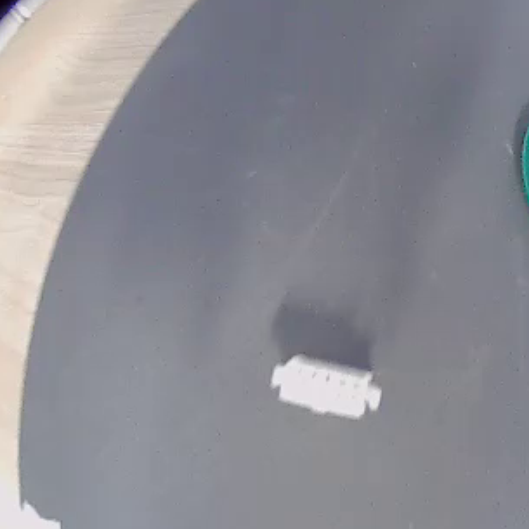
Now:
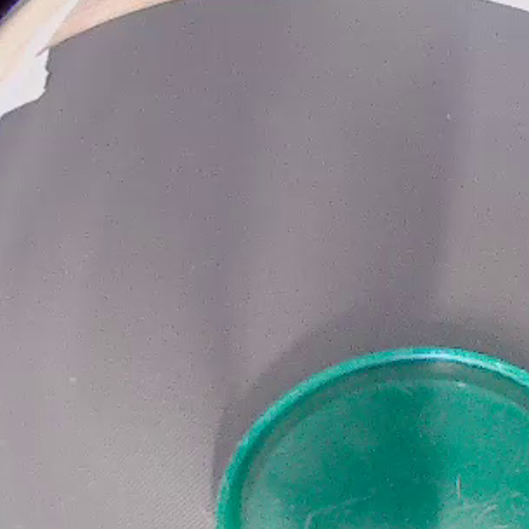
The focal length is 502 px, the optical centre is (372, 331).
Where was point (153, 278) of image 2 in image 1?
[489, 44]
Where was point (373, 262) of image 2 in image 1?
out of view
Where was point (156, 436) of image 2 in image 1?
[486, 104]
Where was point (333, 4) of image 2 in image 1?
out of view
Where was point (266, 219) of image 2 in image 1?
out of view
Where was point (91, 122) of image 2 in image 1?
out of view
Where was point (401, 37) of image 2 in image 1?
out of view
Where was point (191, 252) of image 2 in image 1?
[511, 42]
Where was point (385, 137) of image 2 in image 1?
out of view
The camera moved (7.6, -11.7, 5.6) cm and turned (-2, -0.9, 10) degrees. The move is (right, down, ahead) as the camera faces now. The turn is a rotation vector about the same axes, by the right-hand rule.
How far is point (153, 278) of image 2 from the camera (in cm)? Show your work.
In image 1: (489, 44)
Lens distortion: too large to triangulate
Depth ≈ 9.6 cm
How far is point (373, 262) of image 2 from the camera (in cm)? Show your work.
In image 1: out of view, so can't triangulate
Depth ≈ 9.6 cm
